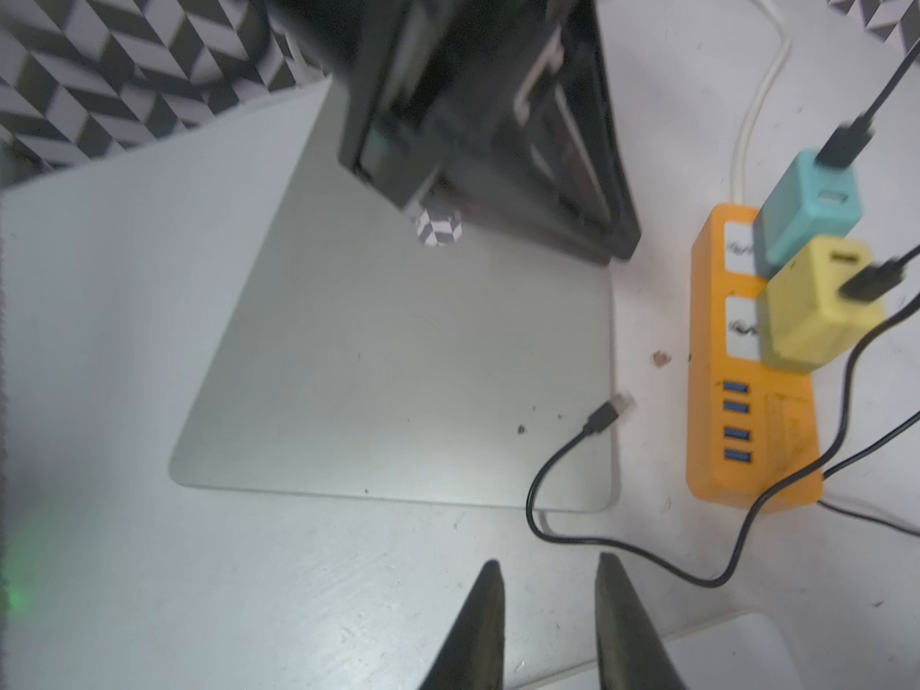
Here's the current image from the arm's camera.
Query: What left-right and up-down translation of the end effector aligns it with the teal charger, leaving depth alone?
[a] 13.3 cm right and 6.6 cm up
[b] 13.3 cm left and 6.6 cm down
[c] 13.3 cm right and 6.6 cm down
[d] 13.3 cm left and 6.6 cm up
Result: a
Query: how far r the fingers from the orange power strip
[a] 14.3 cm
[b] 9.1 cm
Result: a
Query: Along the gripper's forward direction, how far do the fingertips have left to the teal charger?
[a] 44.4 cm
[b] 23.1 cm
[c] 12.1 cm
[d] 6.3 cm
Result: c
